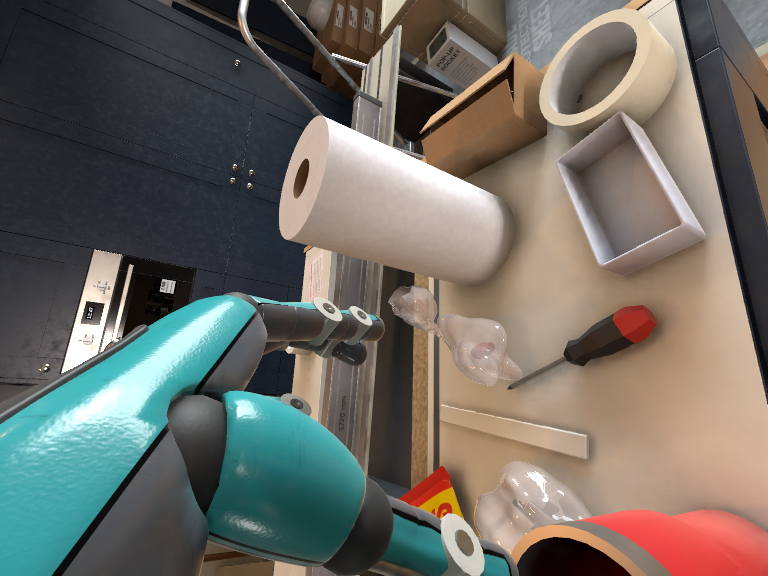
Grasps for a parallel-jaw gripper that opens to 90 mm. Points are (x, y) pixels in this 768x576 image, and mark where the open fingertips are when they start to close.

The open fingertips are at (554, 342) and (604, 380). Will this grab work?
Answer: Yes

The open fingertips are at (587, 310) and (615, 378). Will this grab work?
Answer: Yes

